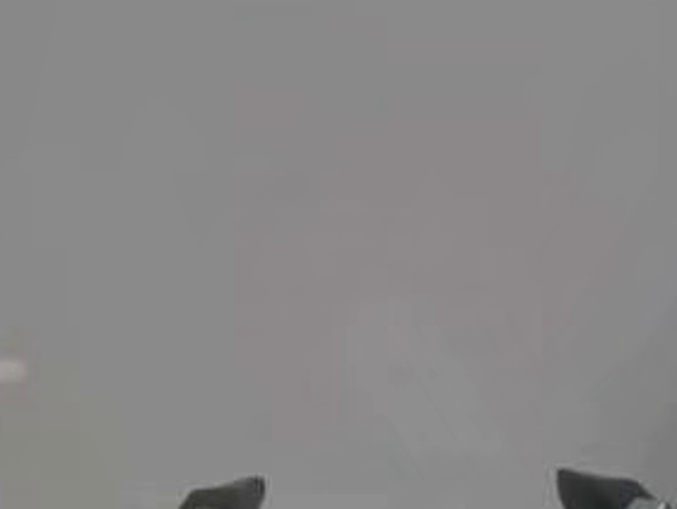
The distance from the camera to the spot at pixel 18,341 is 0.576 m.
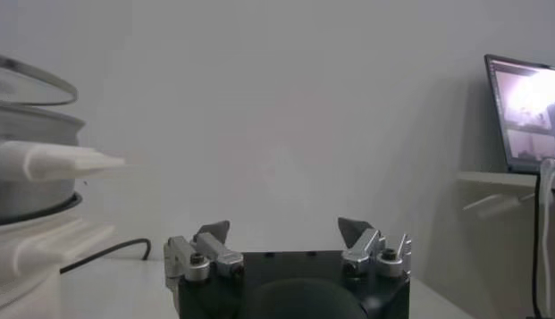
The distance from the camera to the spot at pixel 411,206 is 0.621 m.
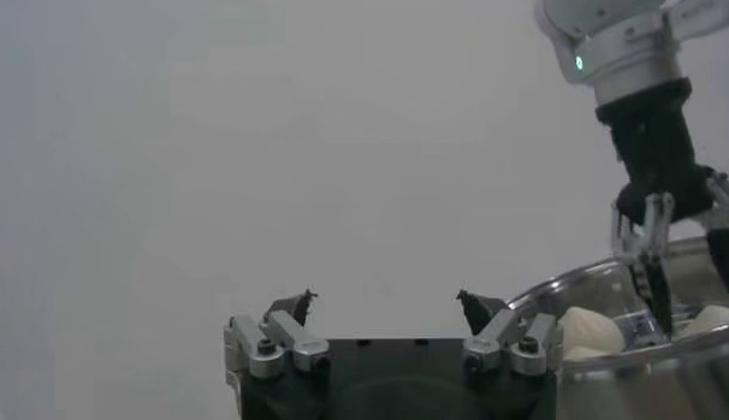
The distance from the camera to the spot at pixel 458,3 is 0.722 m.
